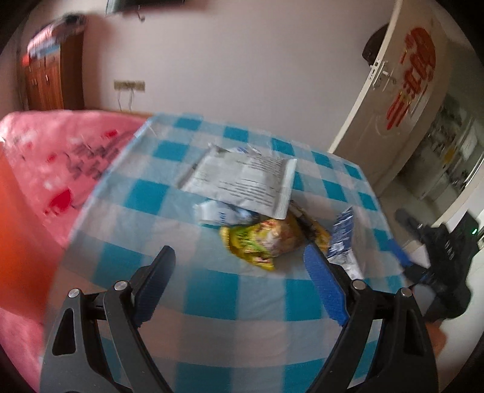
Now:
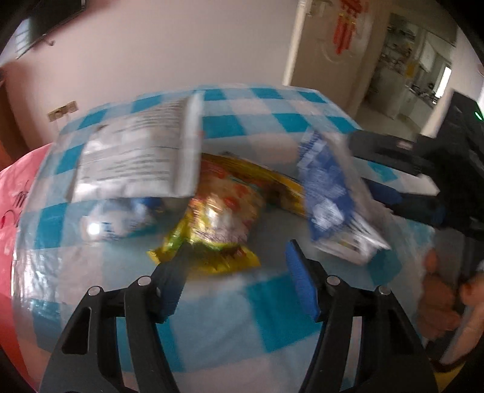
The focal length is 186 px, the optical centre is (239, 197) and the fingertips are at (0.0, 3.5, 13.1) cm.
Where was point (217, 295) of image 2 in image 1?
[269, 279]
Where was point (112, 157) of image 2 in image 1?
[234, 177]
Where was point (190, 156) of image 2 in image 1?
[284, 199]
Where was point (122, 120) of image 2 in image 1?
[243, 155]
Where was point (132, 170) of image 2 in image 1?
[250, 193]
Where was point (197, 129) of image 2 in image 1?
[290, 184]
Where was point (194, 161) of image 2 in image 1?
[286, 203]
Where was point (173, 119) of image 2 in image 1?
[278, 172]
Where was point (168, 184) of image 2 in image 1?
[271, 209]
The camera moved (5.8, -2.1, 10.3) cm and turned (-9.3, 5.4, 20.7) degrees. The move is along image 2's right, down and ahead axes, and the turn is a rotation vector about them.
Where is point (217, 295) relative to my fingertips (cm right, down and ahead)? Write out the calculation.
Match in image 1: (269, 279)
Lens distortion: noticeable, but triangulation still works here
Corrected for the turn = (269, 279) rotated by (9.3, -5.4, -20.7) degrees = (271, 233)
Parallax in y = 233 - 295 = -62 px
Pixels from centre = 233 - 197 = 36 px
Depth = (focal length · move down - pixels from centre · move ahead) / parallax = (186 · (-2.1) - 36 · 10.3) / (-62) = (-390.6 - 370.8) / (-62) = -761.4 / (-62) = 12.3 cm
Right of the camera ≈ -1.6 cm
Down from the camera ≈ 7.2 cm
Offset = (right, down, depth) - fingertips = (-1.6, 7.2, 12.3) - (0.0, 3.5, 13.1) = (-1.6, 3.7, -0.8) cm
Would the fingertips close on that exact spot? no
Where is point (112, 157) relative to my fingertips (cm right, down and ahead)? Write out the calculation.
Match in image 1: (234, 177)
Lens distortion: too large to triangulate
Depth by eye ≈ 11.7 cm
Right of the camera ≈ -9.7 cm
Down from the camera ≈ -3.1 cm
Offset = (right, down, depth) - fingertips = (-9.7, -3.1, 11.7) - (0.0, 3.5, 13.1) = (-9.7, -6.6, -1.4) cm
Would the fingertips close on that exact spot? no
